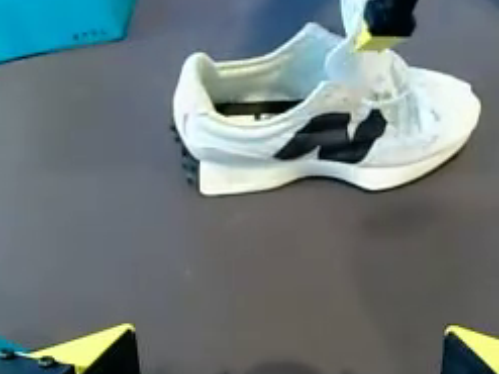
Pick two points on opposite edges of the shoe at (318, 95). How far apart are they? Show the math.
Physical size ≈ 14.5 cm
Edges: (294, 36), (356, 187)
Size in pixels = sqrt((356 - 294)^2 + (187 - 36)^2) = 163 px
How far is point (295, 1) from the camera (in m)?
0.564
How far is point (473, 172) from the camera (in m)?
0.407
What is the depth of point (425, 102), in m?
0.371
